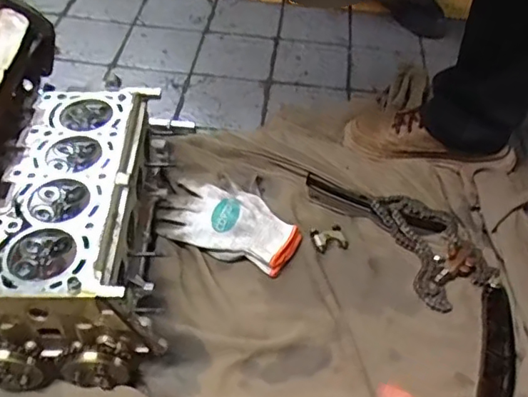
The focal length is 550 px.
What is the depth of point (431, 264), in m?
0.794
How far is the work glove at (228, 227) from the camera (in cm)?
80.6
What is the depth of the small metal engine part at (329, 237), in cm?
82.2
